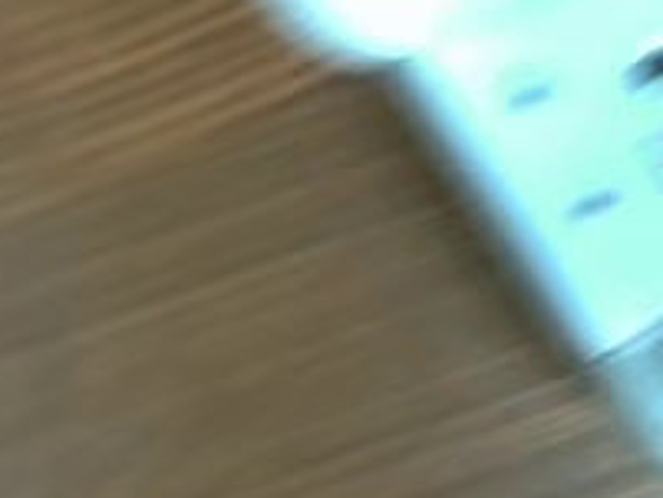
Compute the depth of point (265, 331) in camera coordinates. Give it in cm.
21.0 cm.
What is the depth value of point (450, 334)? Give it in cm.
21.7 cm.
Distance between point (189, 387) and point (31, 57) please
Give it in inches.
2.8 in.
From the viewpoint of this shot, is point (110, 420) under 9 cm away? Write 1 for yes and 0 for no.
0
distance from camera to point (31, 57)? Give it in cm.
19.0 cm.
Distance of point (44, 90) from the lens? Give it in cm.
19.2 cm.
